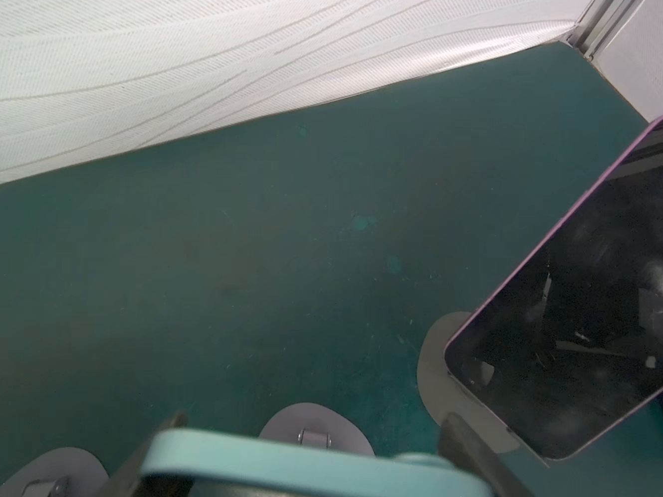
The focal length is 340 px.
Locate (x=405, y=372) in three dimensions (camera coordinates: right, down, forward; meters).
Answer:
(0.052, 0.082, 0.244)

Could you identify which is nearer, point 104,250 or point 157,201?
point 104,250

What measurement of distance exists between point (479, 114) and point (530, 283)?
0.780ft

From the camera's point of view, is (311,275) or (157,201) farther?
(157,201)

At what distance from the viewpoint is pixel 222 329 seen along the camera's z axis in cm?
24.9

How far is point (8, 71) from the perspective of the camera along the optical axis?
0.752 ft

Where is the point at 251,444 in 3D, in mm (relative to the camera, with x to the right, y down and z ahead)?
(-15, 34, 62)

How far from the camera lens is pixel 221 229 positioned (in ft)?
0.927

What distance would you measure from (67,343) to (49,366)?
0.017 meters

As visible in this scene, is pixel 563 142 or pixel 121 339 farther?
pixel 563 142

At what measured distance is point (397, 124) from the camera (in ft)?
1.111

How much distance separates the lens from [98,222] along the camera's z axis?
0.280 metres

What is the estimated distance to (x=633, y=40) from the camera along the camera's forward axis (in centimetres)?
39.7

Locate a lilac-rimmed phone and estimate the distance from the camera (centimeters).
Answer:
(620, 317), 15.3 centimeters

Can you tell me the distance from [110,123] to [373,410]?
0.317 meters

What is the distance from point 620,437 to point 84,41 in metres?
0.451

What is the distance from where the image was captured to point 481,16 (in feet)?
1.158

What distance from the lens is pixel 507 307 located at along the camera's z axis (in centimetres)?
17.1
